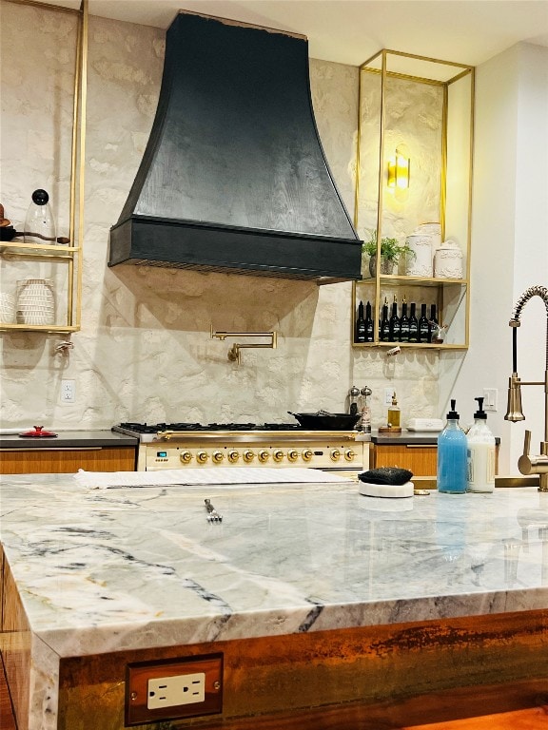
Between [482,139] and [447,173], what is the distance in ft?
1.32

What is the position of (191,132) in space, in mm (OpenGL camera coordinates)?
(-451, 1276, -4465)

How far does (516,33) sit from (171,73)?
6.64ft

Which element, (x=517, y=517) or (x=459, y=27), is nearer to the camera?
(x=517, y=517)

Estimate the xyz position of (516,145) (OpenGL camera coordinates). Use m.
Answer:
(1.45, 1.31, -4.87)

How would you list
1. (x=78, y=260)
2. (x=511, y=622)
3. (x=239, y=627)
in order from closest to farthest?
(x=239, y=627) < (x=511, y=622) < (x=78, y=260)

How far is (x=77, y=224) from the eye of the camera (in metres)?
4.59

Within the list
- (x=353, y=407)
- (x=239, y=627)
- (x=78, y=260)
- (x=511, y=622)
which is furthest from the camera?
(x=353, y=407)

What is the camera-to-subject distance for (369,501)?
7.03 ft

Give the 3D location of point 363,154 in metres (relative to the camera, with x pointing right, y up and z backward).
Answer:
(0.59, 1.38, -5.32)

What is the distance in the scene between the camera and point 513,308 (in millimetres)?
4785

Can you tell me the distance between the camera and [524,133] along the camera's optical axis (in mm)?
4879

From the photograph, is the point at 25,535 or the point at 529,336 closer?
the point at 25,535

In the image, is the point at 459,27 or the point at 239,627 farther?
the point at 459,27

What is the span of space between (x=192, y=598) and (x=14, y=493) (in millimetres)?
1034

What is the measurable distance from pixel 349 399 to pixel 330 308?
595 millimetres

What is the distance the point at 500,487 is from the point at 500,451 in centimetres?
225

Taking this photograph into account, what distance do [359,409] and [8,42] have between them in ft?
9.69

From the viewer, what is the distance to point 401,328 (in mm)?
5180

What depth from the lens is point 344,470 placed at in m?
4.46

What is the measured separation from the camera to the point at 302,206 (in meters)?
4.61

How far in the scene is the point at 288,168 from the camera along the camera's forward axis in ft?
15.3

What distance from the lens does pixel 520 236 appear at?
4.86m
